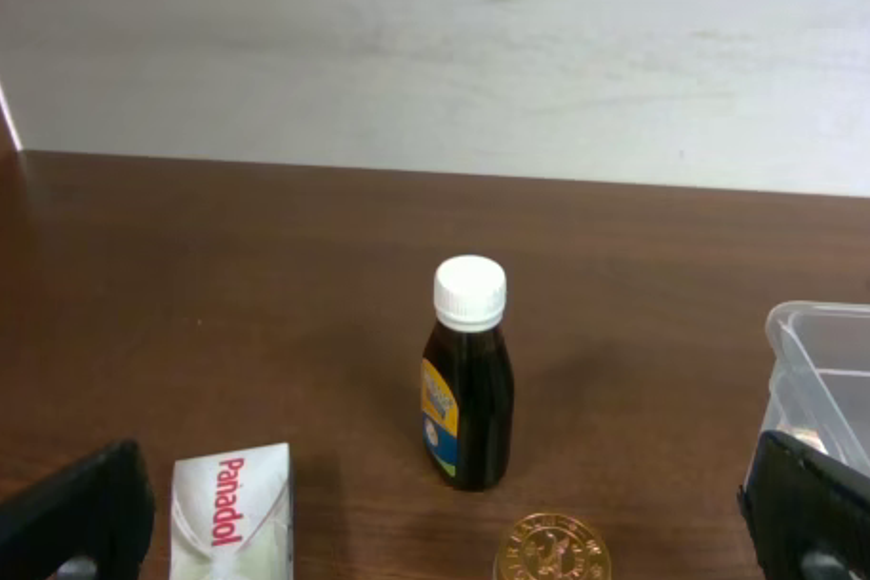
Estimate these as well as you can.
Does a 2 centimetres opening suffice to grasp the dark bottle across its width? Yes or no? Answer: No
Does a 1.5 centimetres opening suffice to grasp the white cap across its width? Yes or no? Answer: No
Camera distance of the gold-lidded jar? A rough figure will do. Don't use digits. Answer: Twenty-one centimetres
